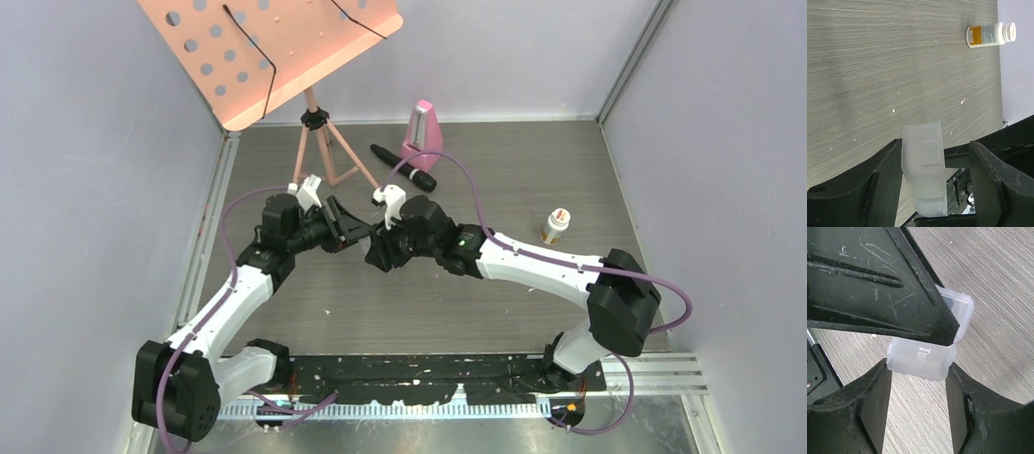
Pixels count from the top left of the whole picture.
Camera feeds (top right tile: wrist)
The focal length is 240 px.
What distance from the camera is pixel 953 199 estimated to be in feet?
1.764

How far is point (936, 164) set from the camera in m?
0.128

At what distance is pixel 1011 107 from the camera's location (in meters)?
0.814

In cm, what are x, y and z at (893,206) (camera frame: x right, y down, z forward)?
(-1.3, 4.5, 11.5)

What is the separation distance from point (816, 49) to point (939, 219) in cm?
22.1

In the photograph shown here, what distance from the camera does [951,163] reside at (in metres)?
0.183

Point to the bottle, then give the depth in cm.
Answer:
[990, 34], 52.2 cm

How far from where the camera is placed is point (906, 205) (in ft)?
1.337

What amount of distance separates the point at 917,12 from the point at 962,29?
0.166 metres

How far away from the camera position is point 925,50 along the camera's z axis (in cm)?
43.1

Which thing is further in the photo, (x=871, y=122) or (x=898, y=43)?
(x=898, y=43)

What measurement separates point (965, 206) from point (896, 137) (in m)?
0.311

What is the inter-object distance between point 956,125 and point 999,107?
30.3 centimetres

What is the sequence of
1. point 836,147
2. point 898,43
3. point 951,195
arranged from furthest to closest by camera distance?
point 951,195, point 898,43, point 836,147

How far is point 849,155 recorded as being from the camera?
31.1 cm

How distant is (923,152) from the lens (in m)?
0.133

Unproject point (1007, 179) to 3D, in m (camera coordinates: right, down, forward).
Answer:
(0.030, 0.023, 0.081)

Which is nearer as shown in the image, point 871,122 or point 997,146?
point 997,146
